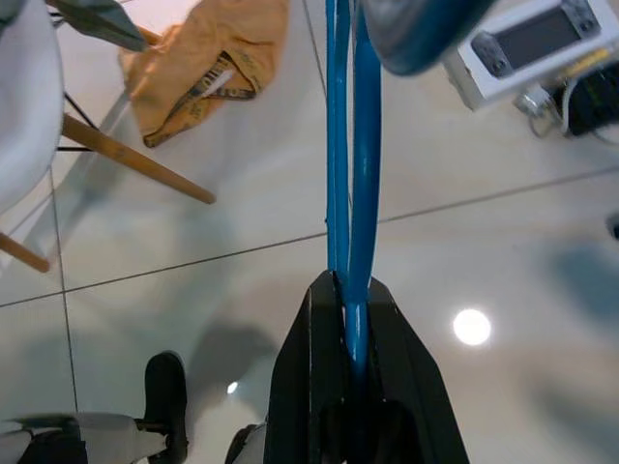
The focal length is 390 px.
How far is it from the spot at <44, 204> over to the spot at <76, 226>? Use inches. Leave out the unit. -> 3.5
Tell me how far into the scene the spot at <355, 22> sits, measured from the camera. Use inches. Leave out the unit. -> 2.6
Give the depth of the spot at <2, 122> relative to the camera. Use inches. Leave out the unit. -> 11.8
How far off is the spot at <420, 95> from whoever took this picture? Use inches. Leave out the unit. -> 25.1
